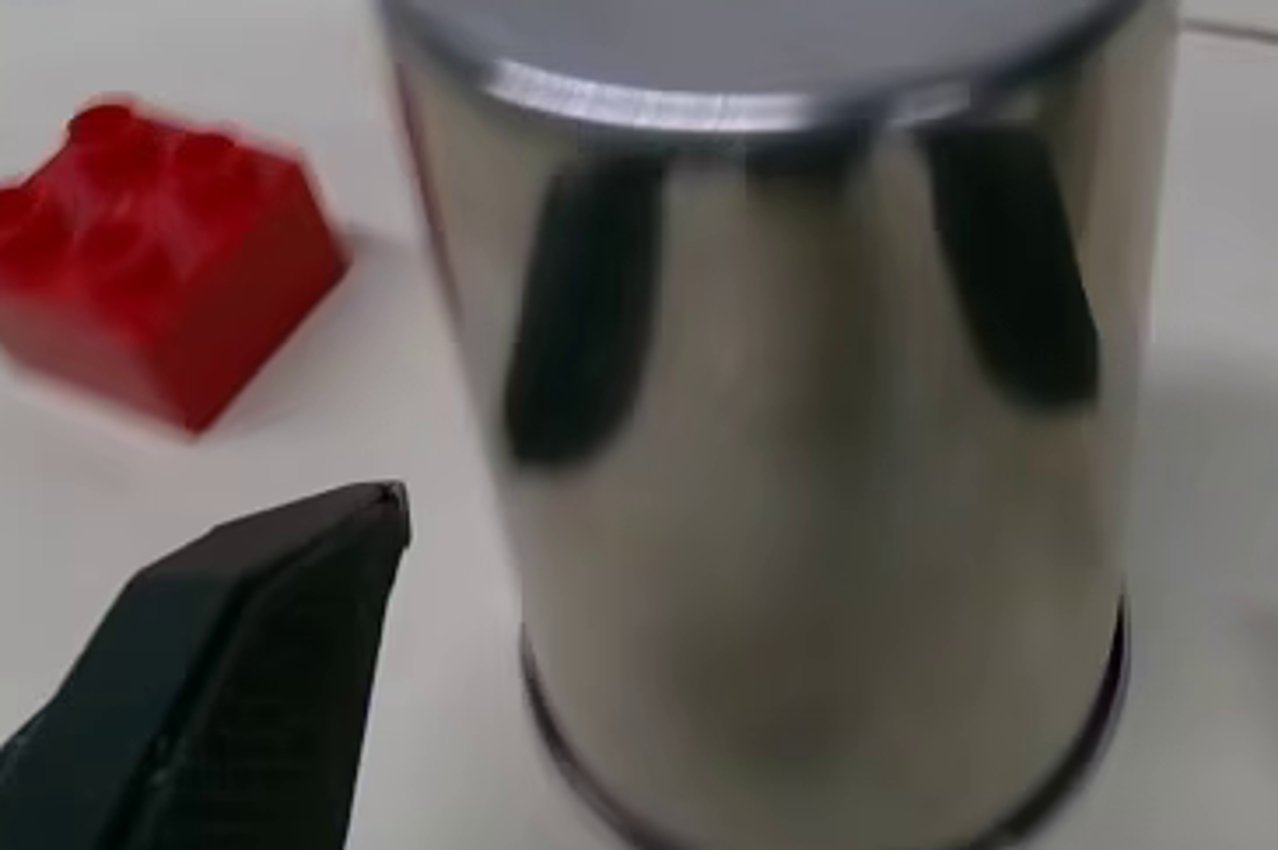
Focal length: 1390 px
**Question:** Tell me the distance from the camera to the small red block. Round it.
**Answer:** It's roughly 0.17 m from the lens.

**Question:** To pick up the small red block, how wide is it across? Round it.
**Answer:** That'd be about 0.04 m.

